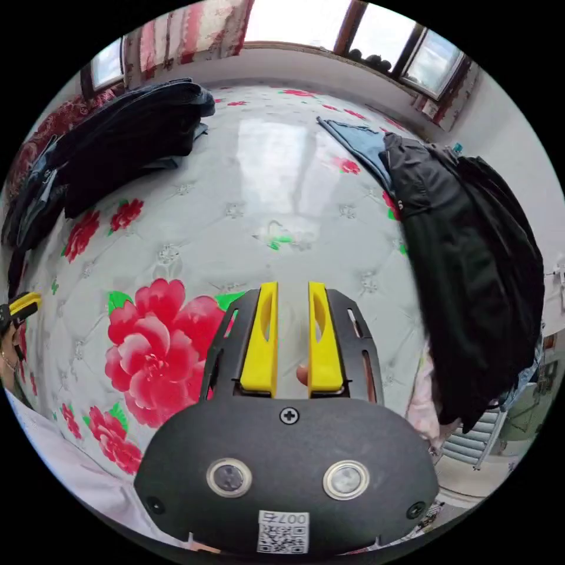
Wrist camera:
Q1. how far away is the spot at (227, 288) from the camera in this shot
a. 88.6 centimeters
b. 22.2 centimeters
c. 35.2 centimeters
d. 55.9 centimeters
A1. b

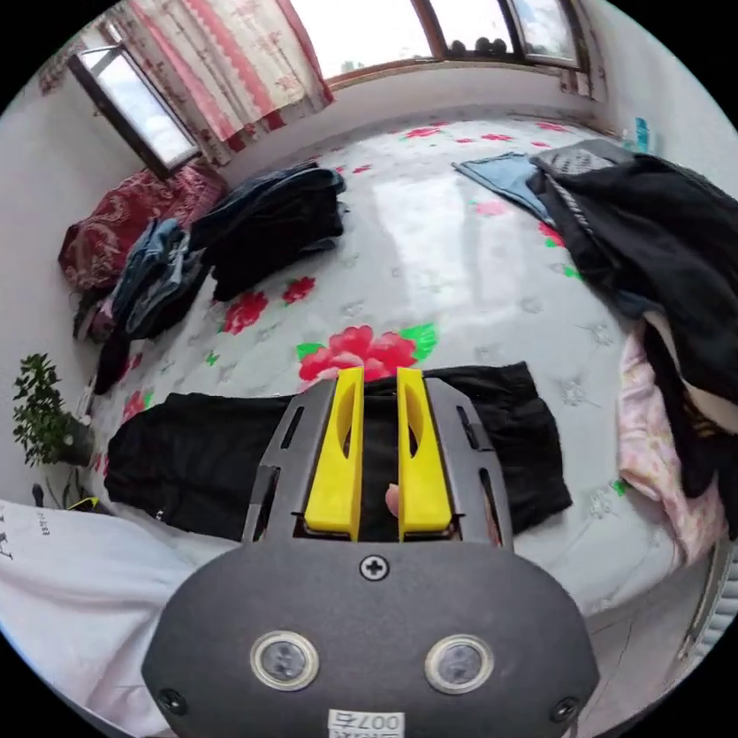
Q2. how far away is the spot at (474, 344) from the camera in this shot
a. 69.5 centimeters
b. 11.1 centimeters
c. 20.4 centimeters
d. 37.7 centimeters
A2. d

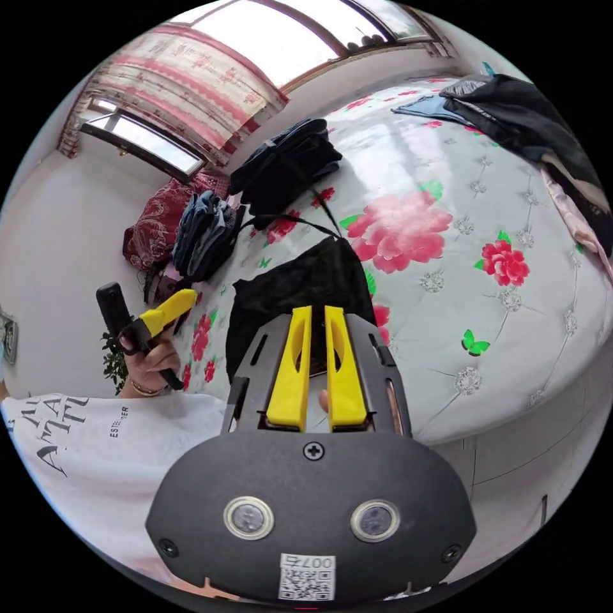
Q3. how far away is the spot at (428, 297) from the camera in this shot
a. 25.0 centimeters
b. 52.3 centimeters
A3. a

